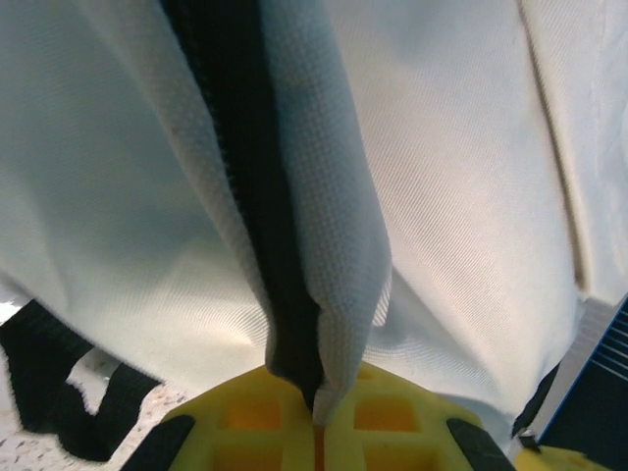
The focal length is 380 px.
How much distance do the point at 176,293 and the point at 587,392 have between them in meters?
0.85

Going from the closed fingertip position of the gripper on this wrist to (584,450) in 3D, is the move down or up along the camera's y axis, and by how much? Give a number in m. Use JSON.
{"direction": "down", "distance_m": 0.350}

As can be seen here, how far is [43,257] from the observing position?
0.367 feet

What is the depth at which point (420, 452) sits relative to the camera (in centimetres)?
5.7

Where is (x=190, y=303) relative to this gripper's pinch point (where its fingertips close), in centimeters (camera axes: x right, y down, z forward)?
(-4.1, -1.2, 2.9)

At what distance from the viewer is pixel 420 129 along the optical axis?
0.12 m

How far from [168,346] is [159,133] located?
7.0 centimetres

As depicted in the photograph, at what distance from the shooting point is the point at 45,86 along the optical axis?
0.325 ft

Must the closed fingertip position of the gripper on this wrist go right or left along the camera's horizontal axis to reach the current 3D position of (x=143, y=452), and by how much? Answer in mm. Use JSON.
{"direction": "left", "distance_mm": 25}

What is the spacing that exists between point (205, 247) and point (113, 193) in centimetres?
3.1

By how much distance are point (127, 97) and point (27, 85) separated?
0.03 m

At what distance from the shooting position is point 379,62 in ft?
0.36

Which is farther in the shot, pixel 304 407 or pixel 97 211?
pixel 97 211

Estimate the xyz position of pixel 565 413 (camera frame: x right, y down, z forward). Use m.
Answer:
(0.475, 0.337, 0.712)

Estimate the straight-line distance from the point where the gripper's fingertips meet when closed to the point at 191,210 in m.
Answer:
0.06

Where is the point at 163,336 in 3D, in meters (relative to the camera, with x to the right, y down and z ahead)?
(-0.050, 0.033, 0.126)

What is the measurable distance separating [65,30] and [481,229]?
0.467ft

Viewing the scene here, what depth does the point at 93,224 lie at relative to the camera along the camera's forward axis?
0.372 ft

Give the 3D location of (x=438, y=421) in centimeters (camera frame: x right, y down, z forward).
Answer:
(2.0, 3.0, 6.1)

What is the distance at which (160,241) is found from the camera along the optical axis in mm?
117

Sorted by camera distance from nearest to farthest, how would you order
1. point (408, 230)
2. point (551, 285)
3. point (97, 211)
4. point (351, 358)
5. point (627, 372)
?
point (351, 358) < point (97, 211) < point (408, 230) < point (551, 285) < point (627, 372)

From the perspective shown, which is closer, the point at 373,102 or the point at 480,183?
the point at 373,102

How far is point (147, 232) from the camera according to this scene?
4.56 inches

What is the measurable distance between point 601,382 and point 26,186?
0.90 meters

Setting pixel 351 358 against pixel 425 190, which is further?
pixel 425 190

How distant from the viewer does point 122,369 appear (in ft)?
0.47

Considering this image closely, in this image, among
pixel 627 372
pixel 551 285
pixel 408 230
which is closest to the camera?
pixel 408 230
